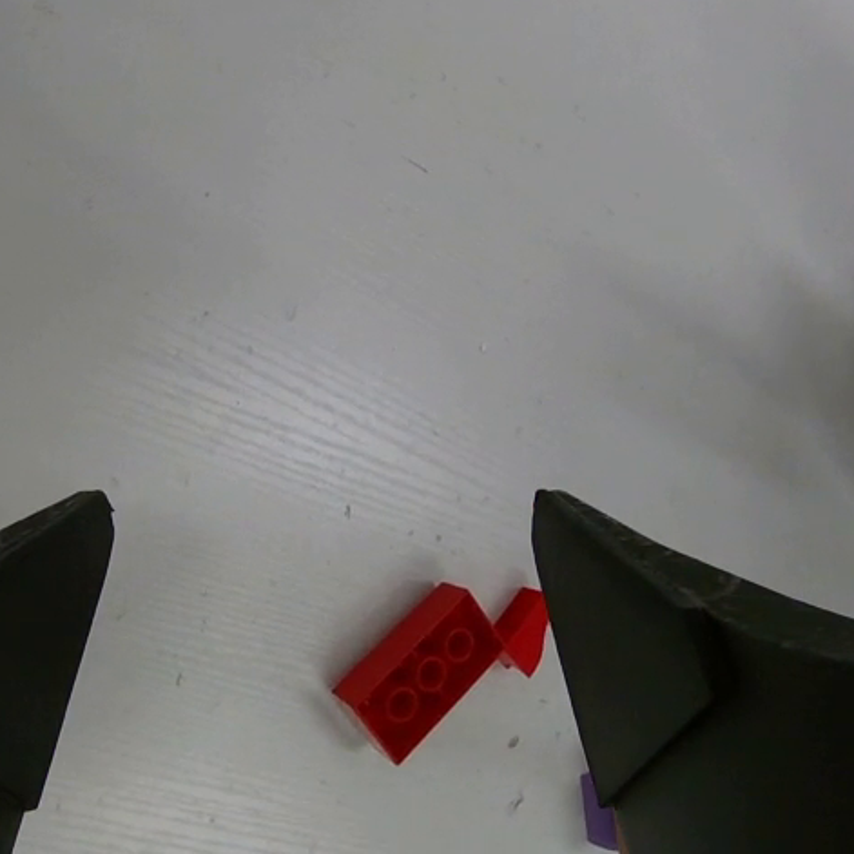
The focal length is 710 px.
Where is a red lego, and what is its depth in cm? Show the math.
Pixel: (434, 655)
Edge pixels: (364, 727), (481, 611)
Apparent size = √((481 − 364)² + (727 − 611)²) = 165 px
Physical size ≈ 6.3 cm
Distance from the camera = focal length × physical size / apparent size = 710 × 6.3 / 165 = 27.1 cm
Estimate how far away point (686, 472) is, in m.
0.362
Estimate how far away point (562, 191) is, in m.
0.336
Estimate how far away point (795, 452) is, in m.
0.400
